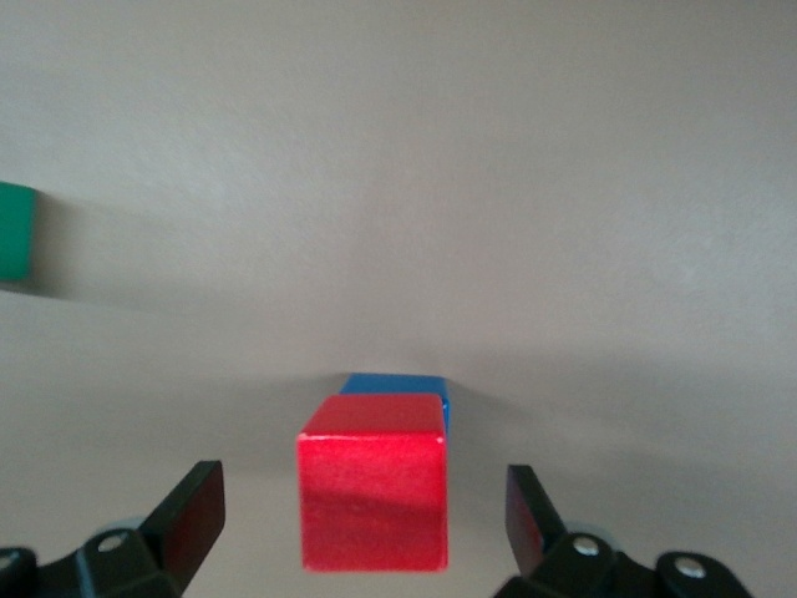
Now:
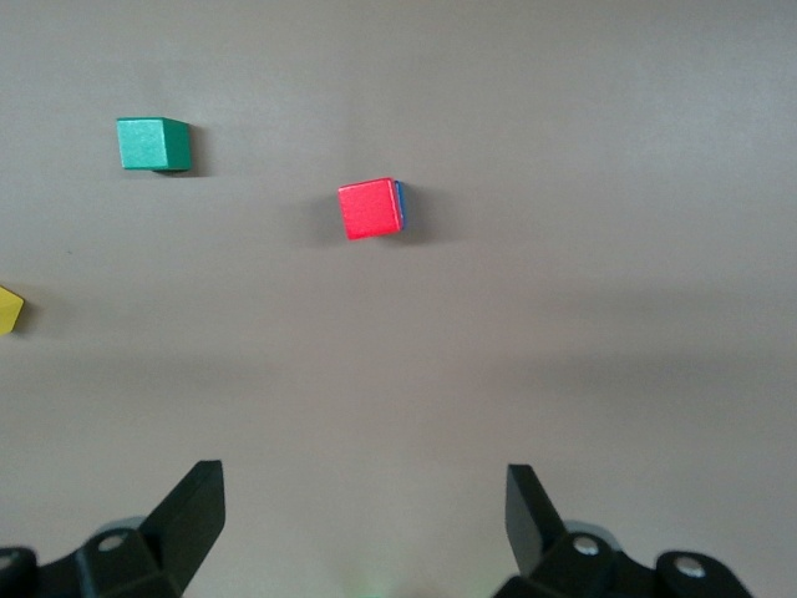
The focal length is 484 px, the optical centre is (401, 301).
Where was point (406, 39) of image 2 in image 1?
[500, 106]
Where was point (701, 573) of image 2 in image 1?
on the gripper
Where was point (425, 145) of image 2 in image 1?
[504, 313]
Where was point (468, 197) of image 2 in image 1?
[575, 429]
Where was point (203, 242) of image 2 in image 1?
[24, 423]
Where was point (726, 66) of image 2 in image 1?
out of view
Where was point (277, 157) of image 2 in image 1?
[202, 286]
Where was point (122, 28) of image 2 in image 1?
out of view
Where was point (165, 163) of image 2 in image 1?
out of view
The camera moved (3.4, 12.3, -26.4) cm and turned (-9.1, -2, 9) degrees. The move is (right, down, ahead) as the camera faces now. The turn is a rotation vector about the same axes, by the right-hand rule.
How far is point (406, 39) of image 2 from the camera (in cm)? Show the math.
Same point in image 1: (500, 106)
Lens distortion: small
With the camera's turn undone = (500, 106) rotated by (9.1, 2, -9) degrees = (486, -8)
Shift in x = 486 - 406 = 80 px
Pixels from centre = 486 - 401 = 85 px
Depth = (focal length * move right - pixels from centre * move ahead) / shift = (484 * 3.4 - 85 * (-26.4)) / 80 = (1645.6 - (-2244)) / 80 = 3889.6 / 80 = 48.6 cm
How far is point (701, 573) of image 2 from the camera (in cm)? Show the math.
Same point in image 1: it moves with the camera, so can't triangulate
Estimated depth: about 9.3 cm
